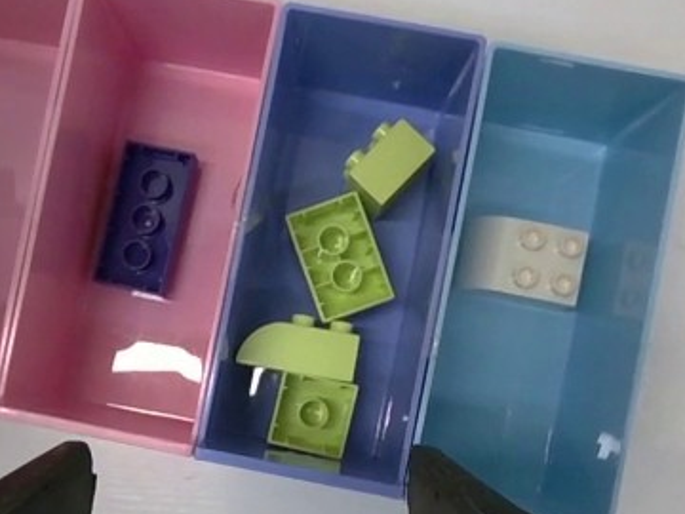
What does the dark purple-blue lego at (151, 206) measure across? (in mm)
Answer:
About 33 millimetres across.
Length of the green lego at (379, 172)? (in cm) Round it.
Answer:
Roughly 3 centimetres at its longest.
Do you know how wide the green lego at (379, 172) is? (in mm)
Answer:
Around 22 millimetres across.
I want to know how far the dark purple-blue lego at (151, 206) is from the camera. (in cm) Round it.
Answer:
That's 32 centimetres.
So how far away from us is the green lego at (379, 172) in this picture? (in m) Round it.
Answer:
Somewhere near 0.30 metres.
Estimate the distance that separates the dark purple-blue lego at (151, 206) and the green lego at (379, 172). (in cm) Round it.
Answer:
Close to 10 centimetres.
